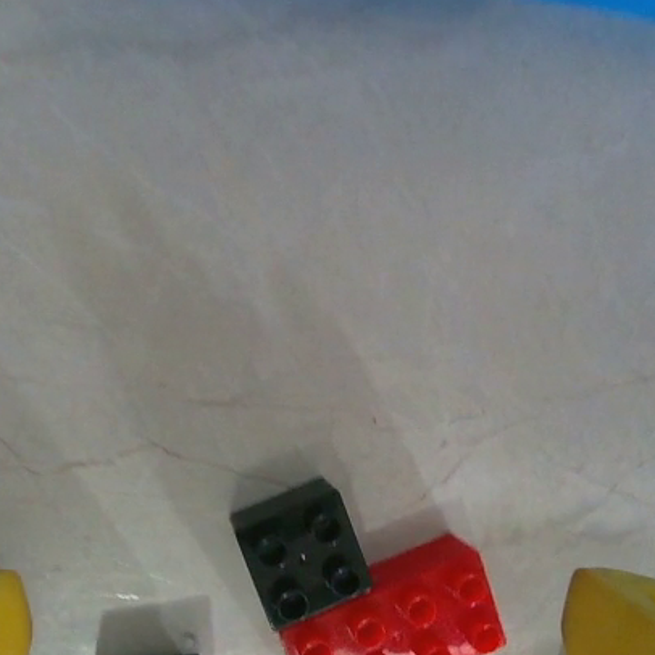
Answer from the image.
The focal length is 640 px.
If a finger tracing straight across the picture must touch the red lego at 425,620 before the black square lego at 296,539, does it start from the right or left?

right

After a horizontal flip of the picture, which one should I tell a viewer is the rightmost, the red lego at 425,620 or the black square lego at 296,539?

the black square lego

